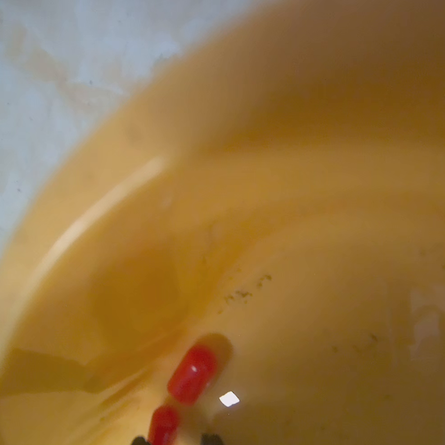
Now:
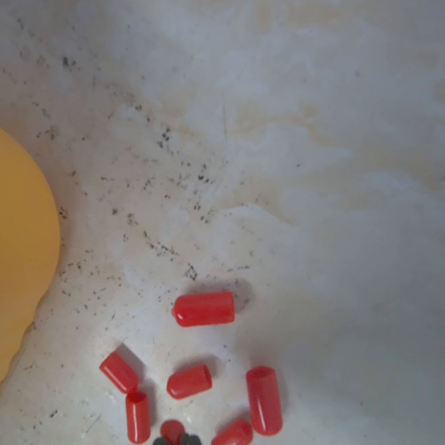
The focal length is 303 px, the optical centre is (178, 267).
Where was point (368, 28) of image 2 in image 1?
out of view
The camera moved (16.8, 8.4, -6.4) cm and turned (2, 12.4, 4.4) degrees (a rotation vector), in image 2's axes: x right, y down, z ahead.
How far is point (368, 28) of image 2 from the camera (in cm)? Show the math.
Match in image 1: out of view, so can't triangulate
Depth by eye ~ 9.8 cm
